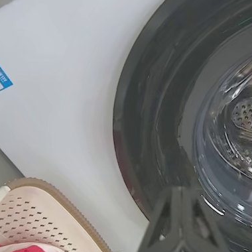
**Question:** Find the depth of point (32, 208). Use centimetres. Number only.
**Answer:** 49.8

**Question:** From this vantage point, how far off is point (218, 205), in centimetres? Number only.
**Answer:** 45.4

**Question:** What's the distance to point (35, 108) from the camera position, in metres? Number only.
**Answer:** 0.490

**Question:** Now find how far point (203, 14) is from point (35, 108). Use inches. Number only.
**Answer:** 10.9

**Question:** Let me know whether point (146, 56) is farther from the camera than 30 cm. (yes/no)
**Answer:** yes

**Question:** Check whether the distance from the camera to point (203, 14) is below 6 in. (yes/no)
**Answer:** no

